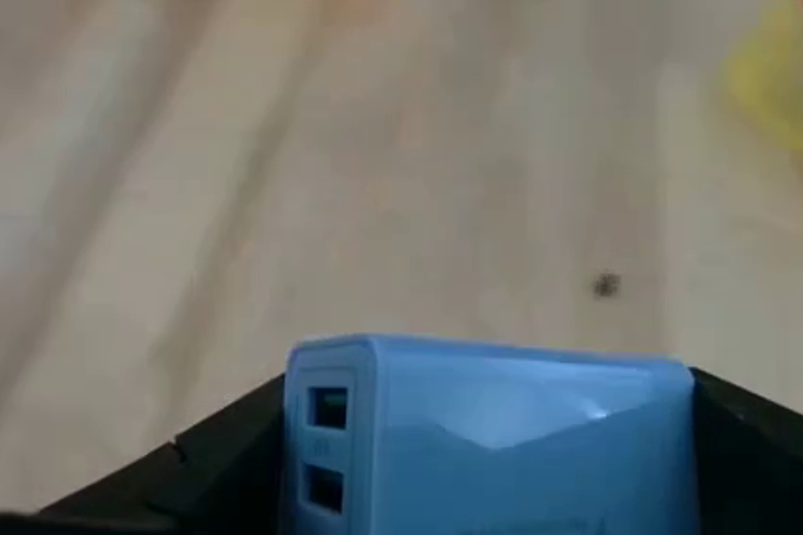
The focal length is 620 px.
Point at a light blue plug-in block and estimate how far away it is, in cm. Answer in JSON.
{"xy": [492, 501], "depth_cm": 7.4}
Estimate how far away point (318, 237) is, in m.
0.241
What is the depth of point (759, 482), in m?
0.075
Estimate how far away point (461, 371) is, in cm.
7.4
